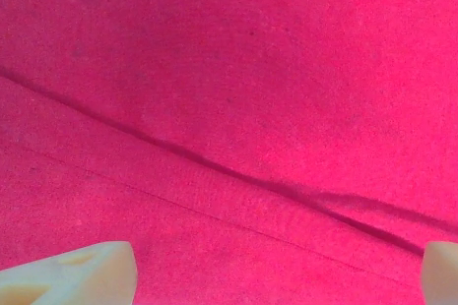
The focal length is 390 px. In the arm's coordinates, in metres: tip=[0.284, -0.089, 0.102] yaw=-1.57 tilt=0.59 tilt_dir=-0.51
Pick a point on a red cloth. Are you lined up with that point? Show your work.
Red cloth: pixel (221, 76)
Where the gripper would land: (219, 206)
Offset right in the image ≈ -0.001 m
Offset up in the image ≈ 0.059 m
Image right, in the arm's axes = (cos(yaw), sin(yaw)) = (cos(-1.57), sin(-1.57)) = (0.001, -1.000)
Image up, in the arm's axes = (-sin(yaw), cos(yaw)) = (1.000, 0.001)
Move = offset right * image right + offset up * image up = -0.001 * (0.001, -1.000) + 0.059 * (1.000, 0.001) = (0.059, 0.001) m
Target = tip + move = (0.284, -0.089) + (0.059, 0.001) = (0.343, -0.088) m
Length of the move = sqrt(0.059^2 + 0.001^2) = 0.059 m
Lined up (within 0.02 m)? 0.059 >= 0.02, so no
